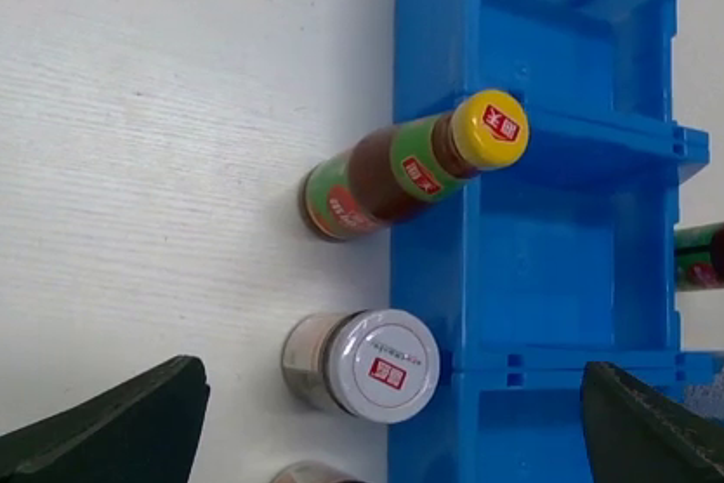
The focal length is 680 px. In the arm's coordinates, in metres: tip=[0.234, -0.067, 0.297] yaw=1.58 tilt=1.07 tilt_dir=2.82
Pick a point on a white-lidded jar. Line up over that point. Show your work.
White-lidded jar: at (367, 365)
Where the gripper would land: (158, 368)
Gap right in the picture ≈ 0.088 m
Gap up in the picture ≈ 0.002 m
Picture right, in the arm's axes = (cos(yaw), sin(yaw)) = (cos(1.58), sin(1.58)) = (-0.009, 1.000)
Picture up, in the arm's axes = (-sin(yaw), cos(yaw)) = (-1.000, -0.009)
Move = gap right × picture right + gap up × picture up = 0.088 × (-0.009, 1.000) + 0.002 × (-1.000, -0.009) = (-0.003, 0.088) m
New position = tip + move = (0.234, -0.067) + (-0.003, 0.088) = (0.231, 0.021) m
Distance to move = √((-0.003)² + 0.088²) = 0.088 m
Lined up before the move (within 0.02 m)? 0.088 ≥ 0.02, so no
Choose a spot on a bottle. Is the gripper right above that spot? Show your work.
Bottle: at (410, 165)
Where the gripper would land: (158, 368)
Gap right in the picture ≈ 0.087 m
Gap up in the picture ≈ 0.096 m
Picture right, in the arm's axes = (cos(yaw), sin(yaw)) = (cos(1.58), sin(1.58)) = (-0.009, 1.000)
Picture up, in the arm's axes = (-sin(yaw), cos(yaw)) = (-1.000, -0.009)
Move = gap right × picture right + gap up × picture up = 0.087 × (-0.009, 1.000) + 0.096 × (-1.000, -0.009) = (-0.097, 0.086) m
New position = tip + move = (0.234, -0.067) + (-0.097, 0.086) = (0.137, 0.019) m
Distance to move = √((-0.097)² + 0.086²) = 0.130 m
Lined up (within 0.02 m)? 0.130 ≥ 0.02, so no
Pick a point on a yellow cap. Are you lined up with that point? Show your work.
Yellow cap: at (490, 119)
Where the gripper would land: (158, 368)
Gap right in the picture ≈ 0.096 m
Gap up in the picture ≈ 0.105 m
Picture right, in the arm's axes = (cos(yaw), sin(yaw)) = (cos(1.58), sin(1.58)) = (-0.009, 1.000)
Picture up, in the arm's axes = (-sin(yaw), cos(yaw)) = (-1.000, -0.009)
Move = gap right × picture right + gap up × picture up = 0.096 × (-0.009, 1.000) + 0.105 × (-1.000, -0.009) = (-0.106, 0.095) m
New position = tip + move = (0.234, -0.067) + (-0.106, 0.095) = (0.128, 0.028) m
Distance to move = √((-0.106)² + 0.095²) = 0.142 m
Lined up (within 0.02 m)? 0.142 ≥ 0.02, so no
